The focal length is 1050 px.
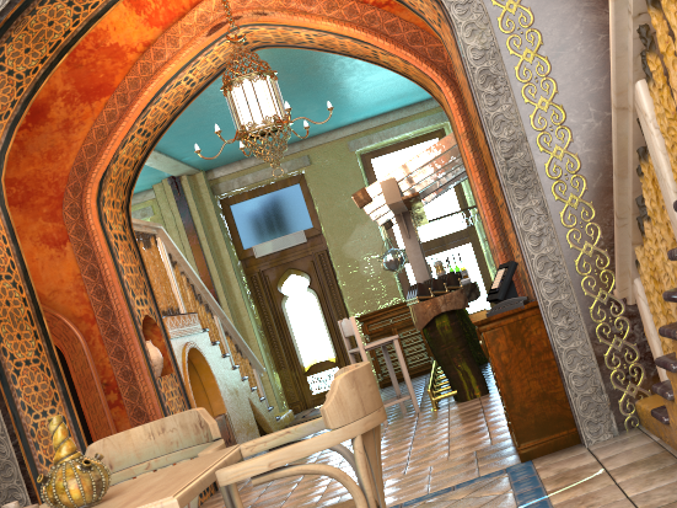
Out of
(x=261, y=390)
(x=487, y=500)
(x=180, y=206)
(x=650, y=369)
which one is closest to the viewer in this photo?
(x=487, y=500)

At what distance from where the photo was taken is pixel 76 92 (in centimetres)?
1066

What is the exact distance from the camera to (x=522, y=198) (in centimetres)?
693

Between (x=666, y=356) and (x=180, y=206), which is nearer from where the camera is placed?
(x=666, y=356)

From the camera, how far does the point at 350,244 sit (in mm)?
18170

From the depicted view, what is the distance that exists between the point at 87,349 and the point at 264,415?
494 centimetres

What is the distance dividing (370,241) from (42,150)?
8.22 m

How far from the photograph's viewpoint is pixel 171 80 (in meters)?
10.7

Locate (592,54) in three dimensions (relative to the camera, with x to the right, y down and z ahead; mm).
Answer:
(1705, -1351, 7002)

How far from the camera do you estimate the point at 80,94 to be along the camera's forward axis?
10.7 meters

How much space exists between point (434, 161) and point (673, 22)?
9189mm

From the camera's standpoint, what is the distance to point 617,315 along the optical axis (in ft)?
22.7

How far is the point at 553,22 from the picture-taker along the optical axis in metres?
7.04

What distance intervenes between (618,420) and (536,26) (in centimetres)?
274

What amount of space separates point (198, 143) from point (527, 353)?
972 cm

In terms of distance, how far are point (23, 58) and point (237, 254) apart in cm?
1056

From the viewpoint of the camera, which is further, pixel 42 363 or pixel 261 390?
pixel 261 390

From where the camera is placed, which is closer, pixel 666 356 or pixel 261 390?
pixel 666 356

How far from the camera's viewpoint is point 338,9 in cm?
1039

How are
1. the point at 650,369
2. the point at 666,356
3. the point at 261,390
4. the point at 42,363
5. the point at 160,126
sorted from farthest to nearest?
the point at 261,390, the point at 160,126, the point at 42,363, the point at 650,369, the point at 666,356

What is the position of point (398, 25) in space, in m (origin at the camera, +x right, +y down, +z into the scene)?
(0.58, -2.22, 10.34)

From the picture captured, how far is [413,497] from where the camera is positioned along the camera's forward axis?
721 centimetres

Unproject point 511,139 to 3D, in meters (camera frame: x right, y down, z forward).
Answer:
(1.15, -0.76, 6.93)
